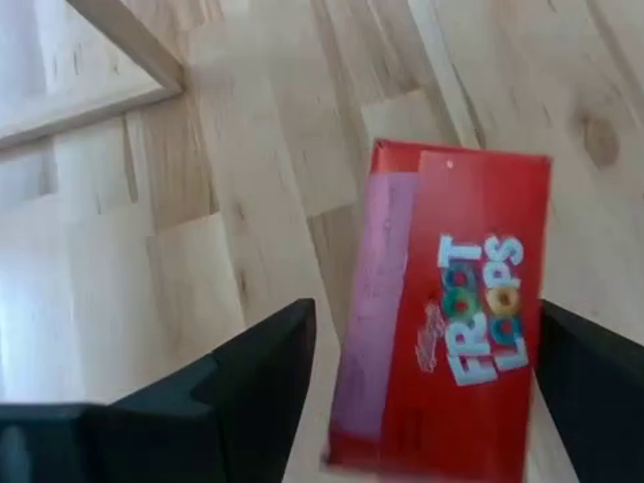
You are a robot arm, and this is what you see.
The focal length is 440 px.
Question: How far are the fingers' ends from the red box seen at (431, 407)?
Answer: 2.7 cm.

